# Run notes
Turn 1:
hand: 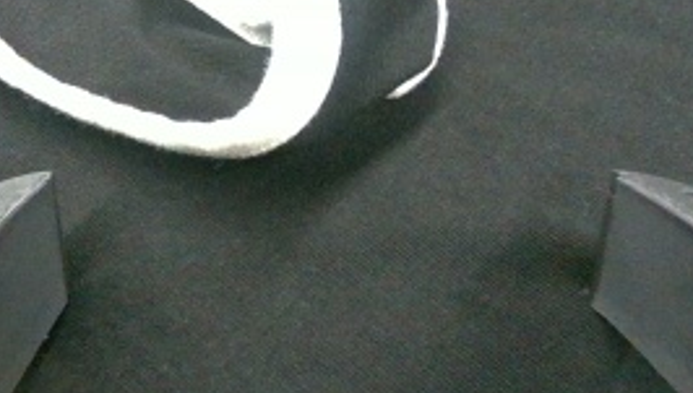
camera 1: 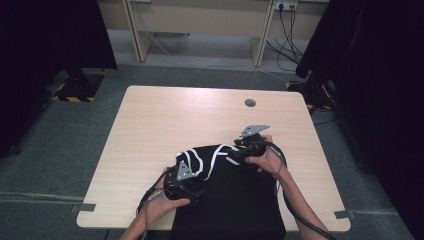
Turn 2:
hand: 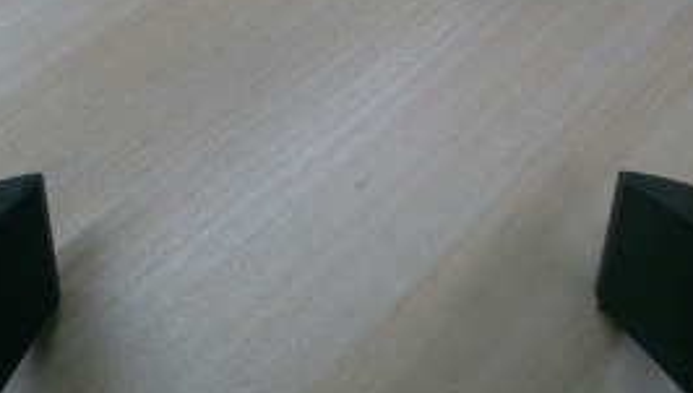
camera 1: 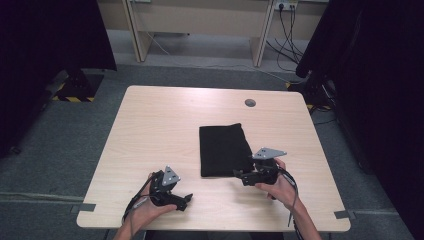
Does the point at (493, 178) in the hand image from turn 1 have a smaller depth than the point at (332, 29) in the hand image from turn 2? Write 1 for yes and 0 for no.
1
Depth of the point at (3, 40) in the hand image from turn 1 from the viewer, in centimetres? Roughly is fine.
11
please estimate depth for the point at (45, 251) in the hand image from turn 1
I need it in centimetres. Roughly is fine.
8
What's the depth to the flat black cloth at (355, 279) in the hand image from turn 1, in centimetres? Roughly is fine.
9
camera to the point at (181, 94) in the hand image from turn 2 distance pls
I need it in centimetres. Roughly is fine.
12
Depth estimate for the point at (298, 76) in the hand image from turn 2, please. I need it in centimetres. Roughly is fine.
12
